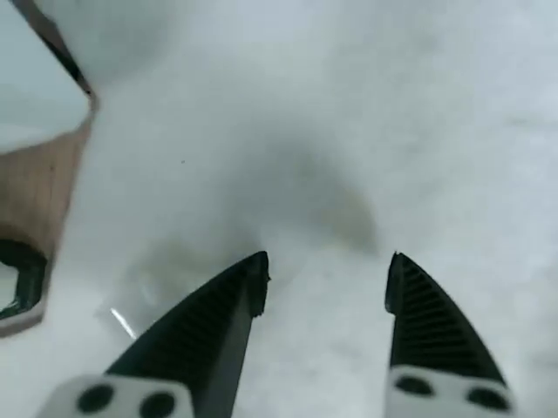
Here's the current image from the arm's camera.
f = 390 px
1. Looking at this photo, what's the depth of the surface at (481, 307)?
6 inches
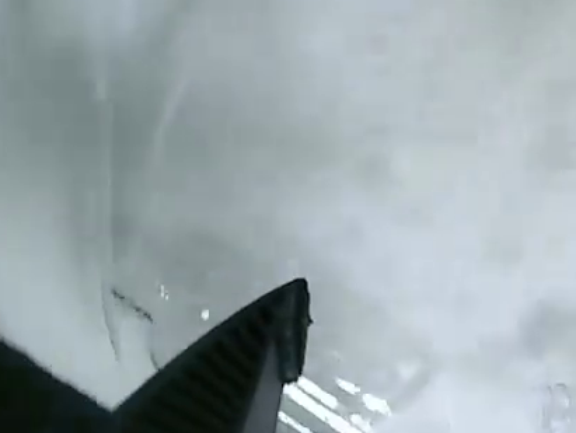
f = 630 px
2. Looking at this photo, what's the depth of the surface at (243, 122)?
7 inches
